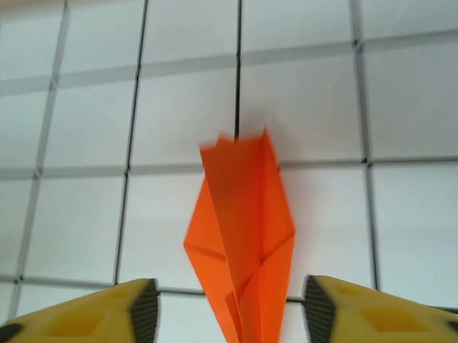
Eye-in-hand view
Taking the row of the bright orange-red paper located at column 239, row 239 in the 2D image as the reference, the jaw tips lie below it.
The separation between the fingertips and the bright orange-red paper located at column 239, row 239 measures 108 millimeters.
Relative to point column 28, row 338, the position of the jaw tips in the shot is higher.
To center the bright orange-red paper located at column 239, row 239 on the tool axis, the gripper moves 7 millimeters right and 52 millimeters down.
